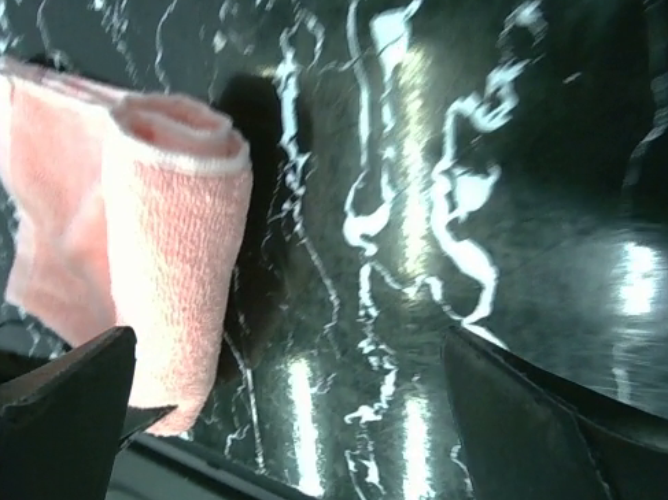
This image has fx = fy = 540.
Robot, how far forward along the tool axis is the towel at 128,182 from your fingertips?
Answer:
7.6 cm.
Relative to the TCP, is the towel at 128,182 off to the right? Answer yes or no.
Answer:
No.
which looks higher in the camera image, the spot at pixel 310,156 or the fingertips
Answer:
The spot at pixel 310,156.
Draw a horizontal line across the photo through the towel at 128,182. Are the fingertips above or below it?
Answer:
Below.
